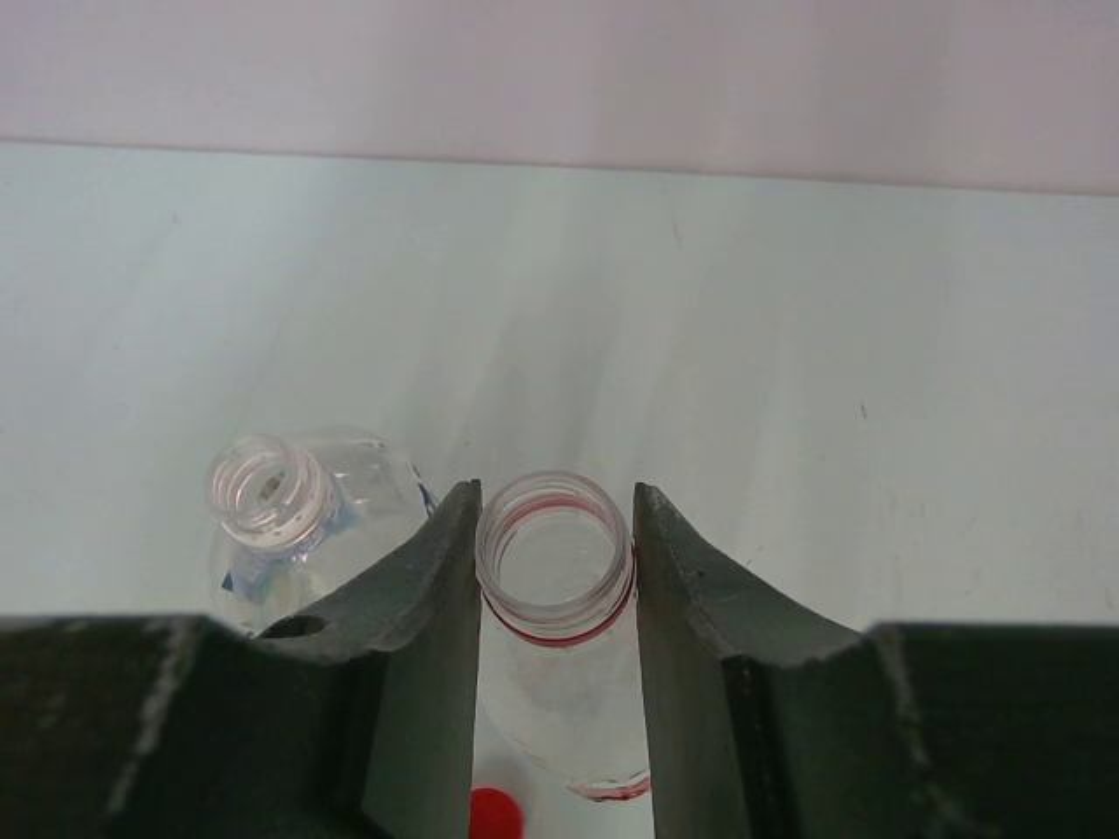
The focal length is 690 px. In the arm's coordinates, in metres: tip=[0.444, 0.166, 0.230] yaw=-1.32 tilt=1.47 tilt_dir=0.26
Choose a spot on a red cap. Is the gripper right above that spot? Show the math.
Red cap: pixel (495, 813)
Spot straight below the gripper: (561, 501)
Gap right in the picture ≈ -0.063 m
Gap up in the picture ≈ -0.049 m
Picture right, in the arm's axes = (cos(yaw), sin(yaw)) = (cos(-1.32), sin(-1.32)) = (0.248, -0.969)
Picture up, in the arm's axes = (-sin(yaw), cos(yaw)) = (0.969, 0.248)
Move = gap right × picture right + gap up × picture up = -0.063 × (0.248, -0.969) + (-0.049) × (0.969, 0.248) = (-0.063, 0.049) m
Goal = tip + move = (0.444, 0.166) + (-0.063, 0.049) = (0.381, 0.215) m
Distance to move = √((-0.063)² + 0.049²) = 0.080 m
Lined up (within 0.02 m)? 0.080 ≥ 0.02, so no
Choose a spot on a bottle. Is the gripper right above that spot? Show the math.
Bottle: pixel (312, 506)
Spot straight below the gripper: (561, 501)
Gap right in the picture ≈ -0.075 m
Gap up in the picture ≈ 0.017 m
Picture right, in the arm's axes = (cos(yaw), sin(yaw)) = (cos(-1.32), sin(-1.32)) = (0.248, -0.969)
Picture up, in the arm's axes = (-sin(yaw), cos(yaw)) = (0.969, 0.248)
Move = gap right × picture right + gap up × picture up = -0.075 × (0.248, -0.969) + 0.017 × (0.969, 0.248) = (-0.002, 0.077) m
Goal = tip + move = (0.444, 0.166) + (-0.002, 0.077) = (0.442, 0.243) m
Distance to move = √((-0.002)² + 0.077²) = 0.077 m
Lined up (within 0.02 m)? 0.077 ≥ 0.02, so no
